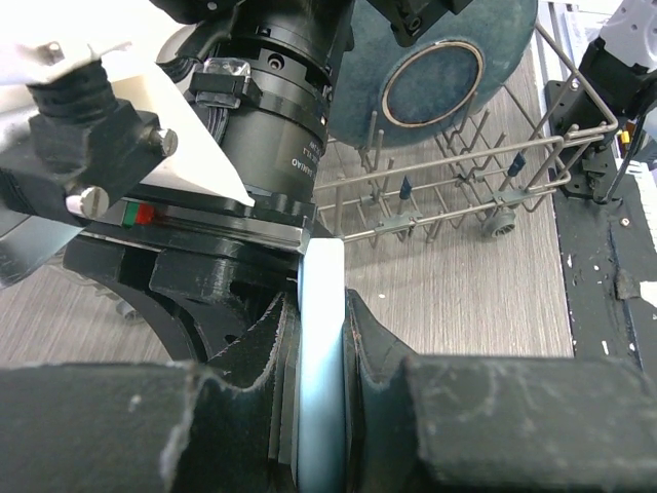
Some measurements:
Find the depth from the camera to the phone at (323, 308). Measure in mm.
105 mm
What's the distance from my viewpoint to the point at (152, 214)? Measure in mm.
115 mm
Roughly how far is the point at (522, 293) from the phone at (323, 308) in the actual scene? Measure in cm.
37.1 cm
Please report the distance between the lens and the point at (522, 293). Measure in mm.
415 mm
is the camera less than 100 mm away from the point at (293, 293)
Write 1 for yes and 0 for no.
0
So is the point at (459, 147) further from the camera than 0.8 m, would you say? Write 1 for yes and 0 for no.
0
